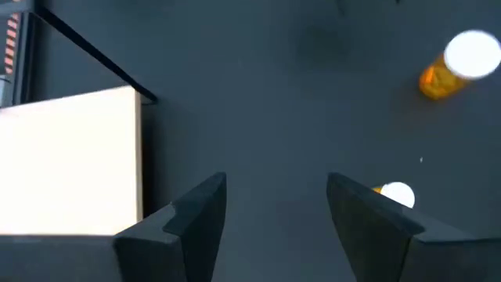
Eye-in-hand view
In the wrist view, the vertical jog that puts the tool tip in line with the small bottle at (x=468, y=61) is 4.8 centimeters up.
